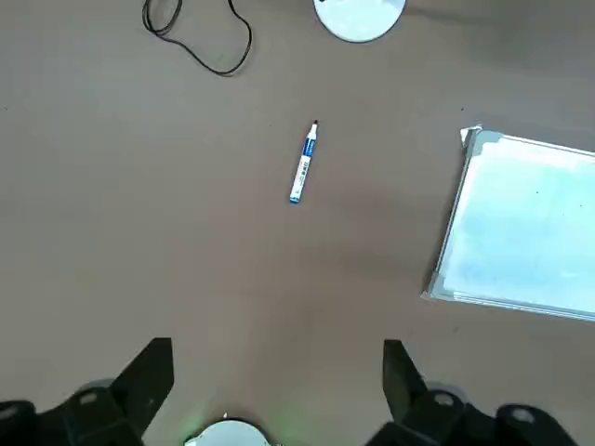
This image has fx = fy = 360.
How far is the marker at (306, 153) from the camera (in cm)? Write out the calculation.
Physical span ≈ 13.8 cm
Edge pixels: (293, 203), (316, 120)
Span in the image = √((316 − 293)² + (203 − 120)²) = 86 px
Distance = focal length × physical span ÷ span in the image = 360 × 13.8 ÷ 86 = 57.8 cm
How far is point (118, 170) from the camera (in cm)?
58.1
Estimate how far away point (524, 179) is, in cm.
59.9
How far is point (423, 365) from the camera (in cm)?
68.3
